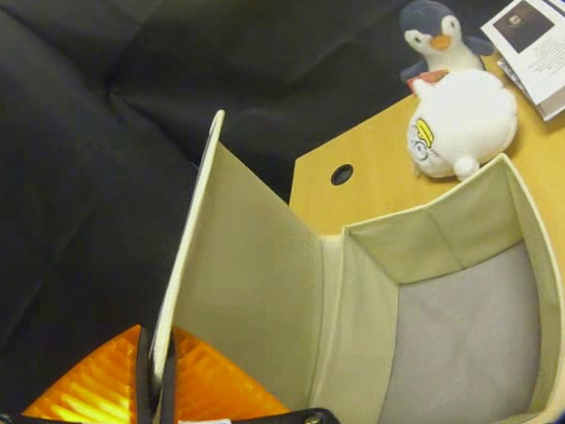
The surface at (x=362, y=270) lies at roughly 365 mm from the camera.
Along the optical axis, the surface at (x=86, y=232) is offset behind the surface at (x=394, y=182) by 108 mm.
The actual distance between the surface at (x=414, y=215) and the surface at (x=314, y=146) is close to 682 mm.
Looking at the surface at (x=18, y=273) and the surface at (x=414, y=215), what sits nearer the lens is the surface at (x=414, y=215).
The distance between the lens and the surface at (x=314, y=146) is 986 mm.
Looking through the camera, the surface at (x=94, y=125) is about 836 mm away.
